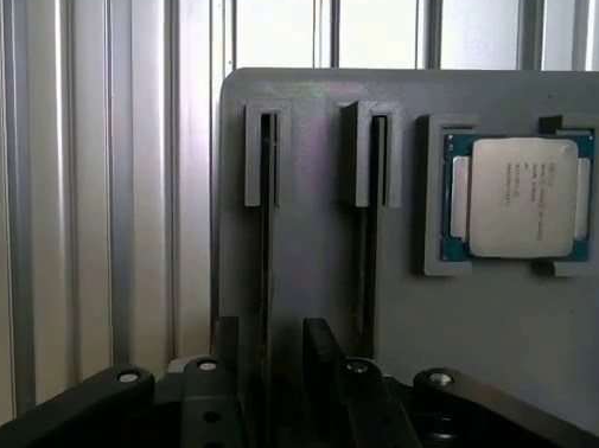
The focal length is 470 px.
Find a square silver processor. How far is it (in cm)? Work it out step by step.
Pixel: (523, 180)
Edge pixels: (523, 138), (523, 257)
Size in pixels = 257 − 138 = 119 px
Physical size ≈ 4.2 cm
Distance = focal length × physical size ÷ size in pixels = 470 × 4.2 ÷ 119 = 16.6 cm
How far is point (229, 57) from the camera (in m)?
0.18
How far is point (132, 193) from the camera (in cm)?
18.5
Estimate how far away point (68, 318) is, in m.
0.19
